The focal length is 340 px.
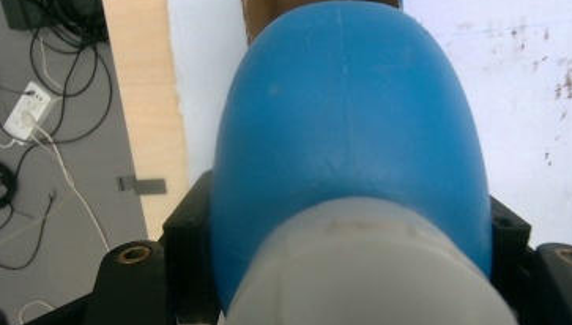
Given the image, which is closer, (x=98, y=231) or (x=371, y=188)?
(x=371, y=188)

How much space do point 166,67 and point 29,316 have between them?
1523 mm

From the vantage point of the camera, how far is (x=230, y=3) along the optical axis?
15.02 inches

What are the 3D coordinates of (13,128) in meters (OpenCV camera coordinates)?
(-0.948, -0.118, 1.212)

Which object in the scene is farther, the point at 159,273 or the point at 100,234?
the point at 100,234

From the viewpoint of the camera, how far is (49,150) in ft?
3.98

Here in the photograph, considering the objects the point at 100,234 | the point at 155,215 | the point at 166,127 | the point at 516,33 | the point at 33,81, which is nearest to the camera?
the point at 516,33

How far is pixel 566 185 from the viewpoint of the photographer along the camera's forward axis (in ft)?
1.21

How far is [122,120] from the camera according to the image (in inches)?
45.27

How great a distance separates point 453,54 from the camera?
1.173 ft

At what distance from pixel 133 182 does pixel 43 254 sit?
3.811ft

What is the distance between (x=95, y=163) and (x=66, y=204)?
0.21m

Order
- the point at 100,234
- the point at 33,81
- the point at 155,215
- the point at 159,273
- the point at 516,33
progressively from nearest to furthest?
1. the point at 159,273
2. the point at 516,33
3. the point at 155,215
4. the point at 33,81
5. the point at 100,234

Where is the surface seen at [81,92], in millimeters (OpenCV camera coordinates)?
(-676, -231, 1146)

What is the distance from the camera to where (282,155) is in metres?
0.08

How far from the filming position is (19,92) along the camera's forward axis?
3.867ft

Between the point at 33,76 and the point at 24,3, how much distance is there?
22.0 cm

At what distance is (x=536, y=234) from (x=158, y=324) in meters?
0.45

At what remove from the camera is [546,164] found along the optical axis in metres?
0.37

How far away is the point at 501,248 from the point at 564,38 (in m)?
0.37

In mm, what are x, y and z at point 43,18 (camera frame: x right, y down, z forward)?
(-750, -446, 1078)

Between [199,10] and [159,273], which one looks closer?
[159,273]

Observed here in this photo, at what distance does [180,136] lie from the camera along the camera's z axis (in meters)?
0.44
